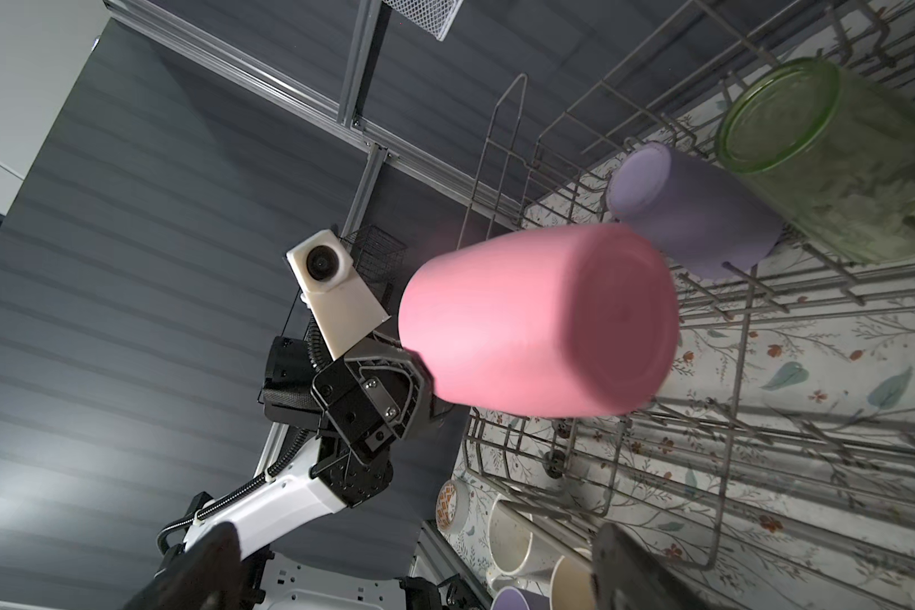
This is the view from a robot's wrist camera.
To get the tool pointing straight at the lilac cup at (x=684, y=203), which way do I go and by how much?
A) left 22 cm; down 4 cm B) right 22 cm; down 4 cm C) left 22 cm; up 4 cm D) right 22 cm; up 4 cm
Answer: D) right 22 cm; up 4 cm
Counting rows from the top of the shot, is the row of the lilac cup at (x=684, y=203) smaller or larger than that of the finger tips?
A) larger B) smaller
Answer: B) smaller
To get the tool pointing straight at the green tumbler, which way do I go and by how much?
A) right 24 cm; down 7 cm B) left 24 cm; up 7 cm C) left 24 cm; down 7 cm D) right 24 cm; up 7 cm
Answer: D) right 24 cm; up 7 cm
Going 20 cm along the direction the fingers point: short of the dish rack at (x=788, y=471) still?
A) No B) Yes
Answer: A) No
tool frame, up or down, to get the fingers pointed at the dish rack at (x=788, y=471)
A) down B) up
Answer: A) down
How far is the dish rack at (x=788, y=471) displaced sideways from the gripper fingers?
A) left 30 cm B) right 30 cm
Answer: B) right 30 cm
